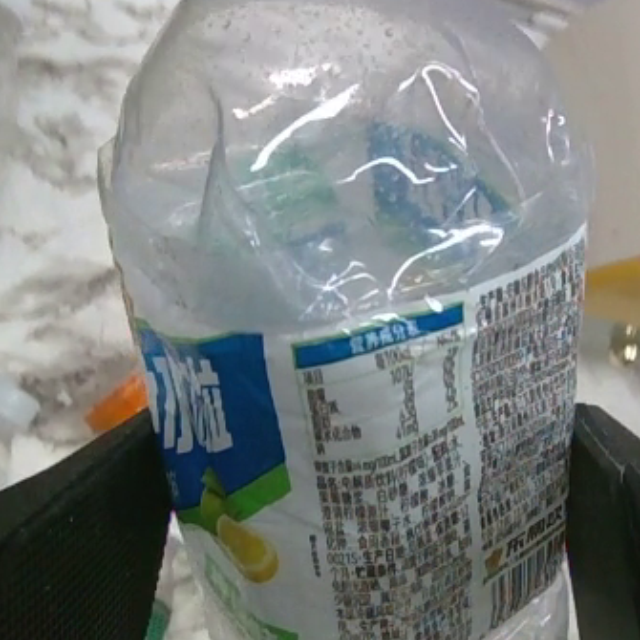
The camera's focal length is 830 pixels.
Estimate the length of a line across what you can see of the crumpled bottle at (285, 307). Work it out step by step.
Actual span ≈ 5.9 cm
Edges: (128, 307), (579, 307)
Apparent span = 579 - 128 = 451 px
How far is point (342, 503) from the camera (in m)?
0.105
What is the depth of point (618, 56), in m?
0.462
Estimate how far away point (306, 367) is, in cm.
9.6
